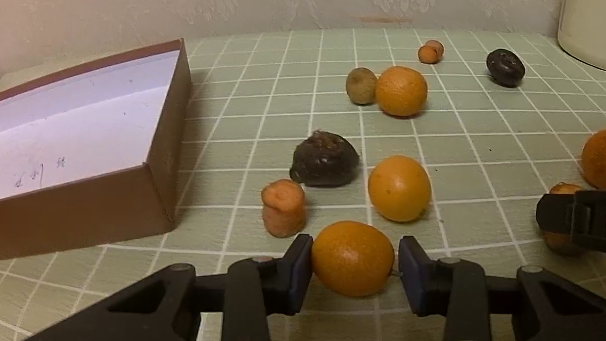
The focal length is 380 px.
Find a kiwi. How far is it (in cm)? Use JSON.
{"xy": [361, 84], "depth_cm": 28.8}
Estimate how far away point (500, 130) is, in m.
0.273
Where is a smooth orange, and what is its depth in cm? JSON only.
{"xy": [352, 258], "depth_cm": 13.9}
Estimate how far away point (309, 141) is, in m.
0.222
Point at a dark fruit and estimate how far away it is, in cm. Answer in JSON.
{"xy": [324, 160], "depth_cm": 21.3}
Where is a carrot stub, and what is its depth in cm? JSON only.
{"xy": [284, 213], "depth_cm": 18.0}
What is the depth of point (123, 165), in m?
0.235
